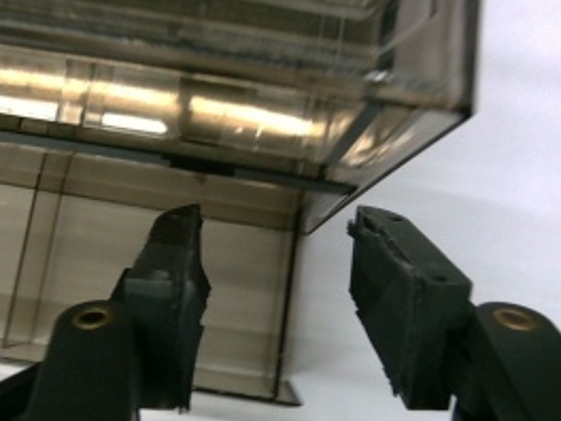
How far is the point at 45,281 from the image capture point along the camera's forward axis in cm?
14.1

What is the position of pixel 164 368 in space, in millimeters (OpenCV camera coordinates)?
(-17, 23, 64)

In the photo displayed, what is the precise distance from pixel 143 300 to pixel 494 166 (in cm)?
13.6

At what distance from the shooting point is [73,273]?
142mm

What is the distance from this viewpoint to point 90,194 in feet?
0.475

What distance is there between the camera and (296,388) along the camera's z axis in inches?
5.68

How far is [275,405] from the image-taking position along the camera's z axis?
142 millimetres

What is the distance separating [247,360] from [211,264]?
32 millimetres

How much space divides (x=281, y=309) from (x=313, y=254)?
2.0cm

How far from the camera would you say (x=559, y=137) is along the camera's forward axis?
166mm

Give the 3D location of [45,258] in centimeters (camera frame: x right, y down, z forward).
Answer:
(-7.6, 1.5, 14.2)

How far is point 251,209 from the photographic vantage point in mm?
149

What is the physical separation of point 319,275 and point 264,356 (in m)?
0.031

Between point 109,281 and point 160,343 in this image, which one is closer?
point 160,343

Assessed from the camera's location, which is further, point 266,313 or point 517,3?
point 517,3

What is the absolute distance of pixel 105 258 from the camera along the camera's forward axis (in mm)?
144

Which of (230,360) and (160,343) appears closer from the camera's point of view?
(160,343)
